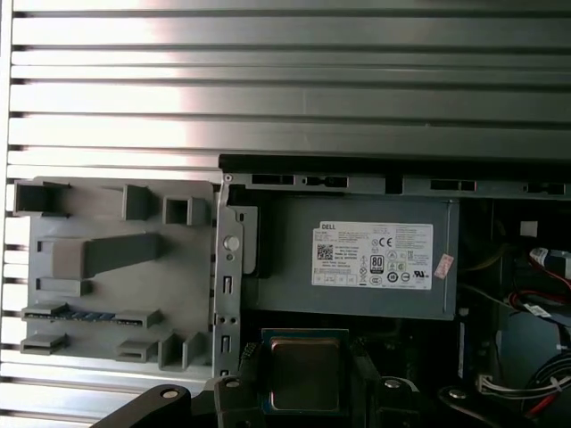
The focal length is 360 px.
In this picture, how far from the camera is the spot at pixel (203, 44)?
a: 40 centimetres
b: 59 centimetres
a
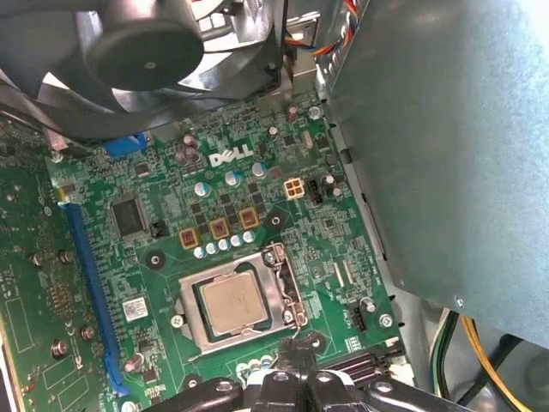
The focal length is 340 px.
In this picture, how far from the camera is the green board @ (334, 233)?
a: 21 centimetres
b: 5 centimetres
c: 42 centimetres
d: 10 centimetres
a
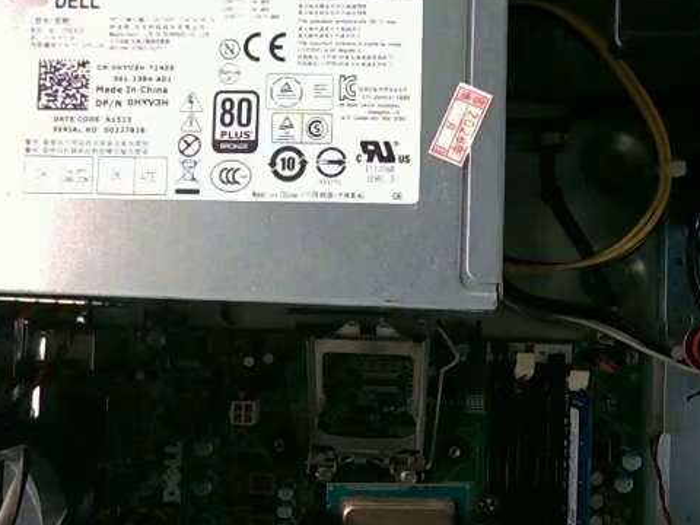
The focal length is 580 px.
In this picture, how far from the camera is the socket @ (371, 398)?
a: 24 centimetres
b: 79 centimetres
c: 14 centimetres
d: 44 centimetres
a
